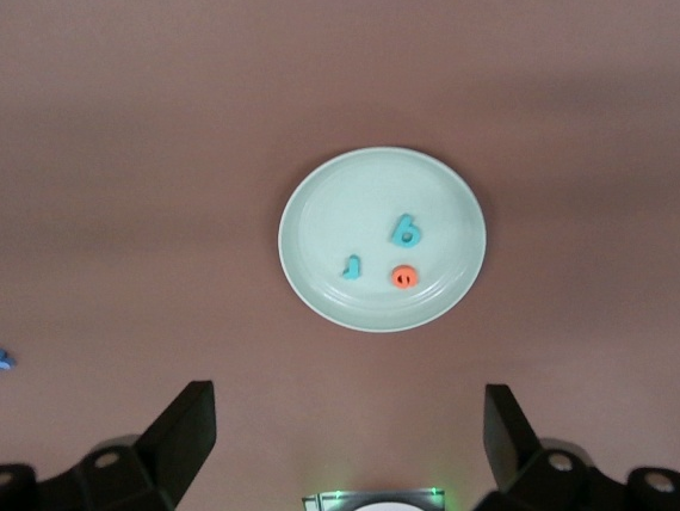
1. Set the gripper width for the round mint-green plate: how wide is it, in centimeters?
around 20 cm
2. Along the viewing direction, how far away is the round mint-green plate, in centimeters?
around 46 cm
